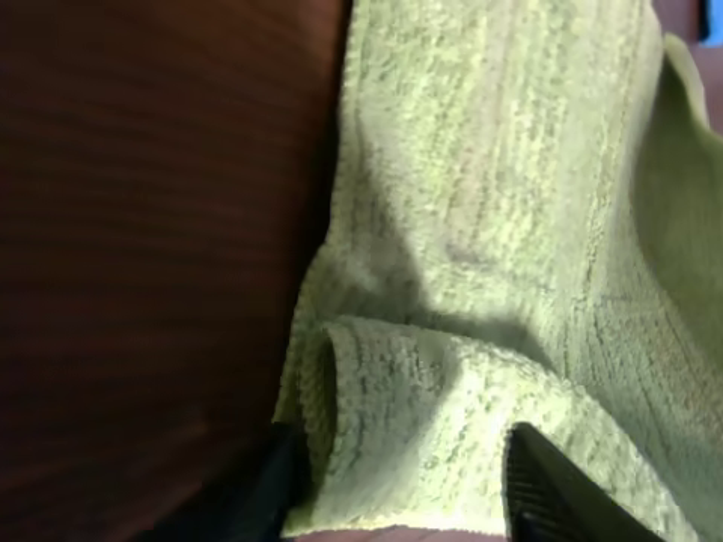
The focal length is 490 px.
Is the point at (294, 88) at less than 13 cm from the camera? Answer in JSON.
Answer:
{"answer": true}
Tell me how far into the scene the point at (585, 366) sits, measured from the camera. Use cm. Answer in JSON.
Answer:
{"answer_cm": 21.1}
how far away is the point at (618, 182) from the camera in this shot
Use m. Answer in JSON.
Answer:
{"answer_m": 0.228}
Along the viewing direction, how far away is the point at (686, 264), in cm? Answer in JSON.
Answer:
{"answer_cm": 22.4}
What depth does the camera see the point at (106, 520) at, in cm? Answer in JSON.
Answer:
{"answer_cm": 8.4}
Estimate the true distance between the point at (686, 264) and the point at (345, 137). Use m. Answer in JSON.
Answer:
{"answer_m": 0.201}
